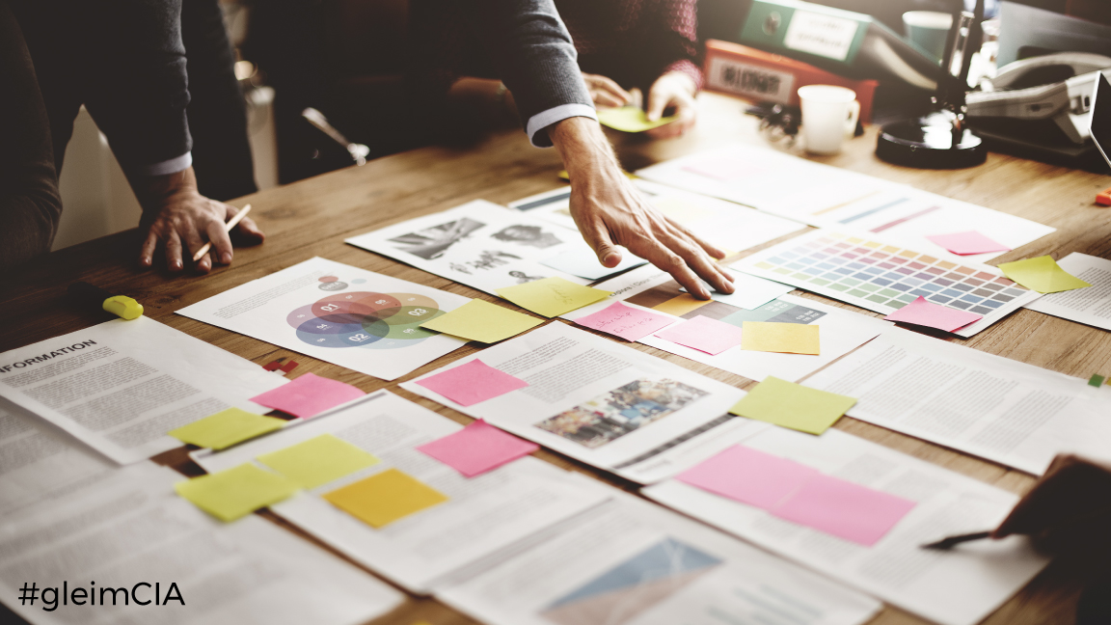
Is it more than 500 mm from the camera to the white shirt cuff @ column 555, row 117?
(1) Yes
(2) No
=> (1)
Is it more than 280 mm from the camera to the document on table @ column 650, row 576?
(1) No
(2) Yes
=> (2)
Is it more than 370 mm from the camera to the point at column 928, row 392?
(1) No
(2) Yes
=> (2)
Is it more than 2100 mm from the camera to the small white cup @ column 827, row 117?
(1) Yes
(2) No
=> (2)
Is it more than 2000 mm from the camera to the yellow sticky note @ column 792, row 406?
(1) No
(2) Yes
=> (1)
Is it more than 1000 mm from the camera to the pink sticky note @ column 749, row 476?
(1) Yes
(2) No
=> (2)
